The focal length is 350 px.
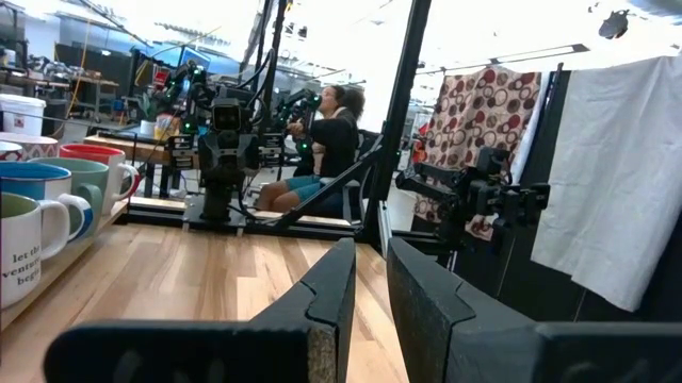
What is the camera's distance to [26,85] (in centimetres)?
460.4

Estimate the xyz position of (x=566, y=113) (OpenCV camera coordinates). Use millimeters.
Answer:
(1378, -503, 2114)

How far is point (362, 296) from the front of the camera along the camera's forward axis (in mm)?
572

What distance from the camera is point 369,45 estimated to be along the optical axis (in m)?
4.992

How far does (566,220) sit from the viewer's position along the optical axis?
82.92 inches

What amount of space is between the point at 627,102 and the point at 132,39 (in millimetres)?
5503

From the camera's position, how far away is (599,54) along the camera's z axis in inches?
133.03

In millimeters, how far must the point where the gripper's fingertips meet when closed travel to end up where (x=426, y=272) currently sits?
32

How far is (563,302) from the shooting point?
2.171 m

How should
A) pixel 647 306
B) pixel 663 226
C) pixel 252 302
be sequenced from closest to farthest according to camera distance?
pixel 252 302
pixel 663 226
pixel 647 306

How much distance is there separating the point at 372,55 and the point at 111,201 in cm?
498.5

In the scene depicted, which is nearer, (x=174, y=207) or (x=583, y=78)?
(x=174, y=207)

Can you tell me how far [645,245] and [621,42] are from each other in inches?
102.83

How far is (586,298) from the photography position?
203.2 centimetres

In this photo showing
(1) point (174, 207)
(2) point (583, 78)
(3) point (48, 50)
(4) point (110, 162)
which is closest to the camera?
(4) point (110, 162)

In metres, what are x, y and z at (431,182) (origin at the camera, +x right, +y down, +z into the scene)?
(0.266, -0.037, 1.048)

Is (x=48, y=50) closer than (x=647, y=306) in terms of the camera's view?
No

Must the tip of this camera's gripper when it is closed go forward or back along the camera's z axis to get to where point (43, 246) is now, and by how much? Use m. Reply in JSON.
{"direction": "forward", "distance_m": 0.270}

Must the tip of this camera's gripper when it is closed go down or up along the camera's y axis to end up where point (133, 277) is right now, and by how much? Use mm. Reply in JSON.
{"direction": "down", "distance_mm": 98}

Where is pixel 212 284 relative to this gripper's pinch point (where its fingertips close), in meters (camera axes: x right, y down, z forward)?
(-0.206, 0.116, 0.405)

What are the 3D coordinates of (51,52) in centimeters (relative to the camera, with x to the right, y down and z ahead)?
(-393.9, -192.0, 461.6)

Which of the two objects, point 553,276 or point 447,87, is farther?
point 447,87

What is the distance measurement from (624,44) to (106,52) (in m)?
6.123

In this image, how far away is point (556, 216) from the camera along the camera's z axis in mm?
2167

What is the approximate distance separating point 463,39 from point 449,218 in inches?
141.18

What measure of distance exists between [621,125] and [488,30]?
2.319 metres

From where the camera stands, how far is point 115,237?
0.595 metres
